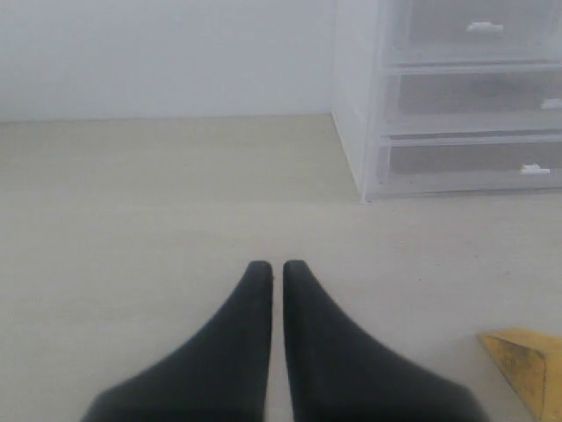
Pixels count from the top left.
Is it the surface at 416,338 or the sponge @ 527,360 that's closer to the camera? -> the sponge @ 527,360
how far the sponge @ 527,360 from the surface at 378,231 -> 179 mm
How much distance separates the camera from the surface at 455,131? -> 440 mm
What's the distance to the surface at 554,153 from the camera position? -> 456 mm
